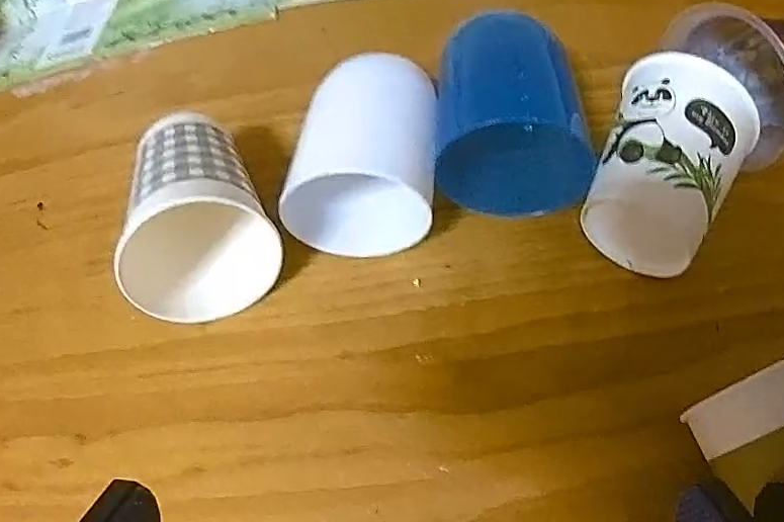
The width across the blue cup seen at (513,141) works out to 6.5 cm.
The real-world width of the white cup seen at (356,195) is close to 5.9 cm.
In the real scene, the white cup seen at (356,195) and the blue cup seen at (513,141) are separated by 7.3 cm, point to point.
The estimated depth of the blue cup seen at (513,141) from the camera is 26.2 cm.
